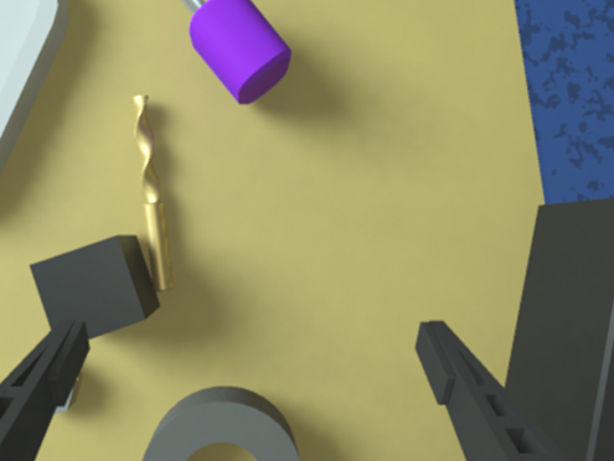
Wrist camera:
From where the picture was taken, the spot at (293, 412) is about 20.0 cm away.
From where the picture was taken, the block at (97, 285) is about 16.0 cm away.
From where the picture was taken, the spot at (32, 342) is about 18.6 cm away.
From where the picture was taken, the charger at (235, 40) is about 16.5 cm away.
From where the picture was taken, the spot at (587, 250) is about 18.0 cm away.
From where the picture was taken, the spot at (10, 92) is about 17.4 cm away.
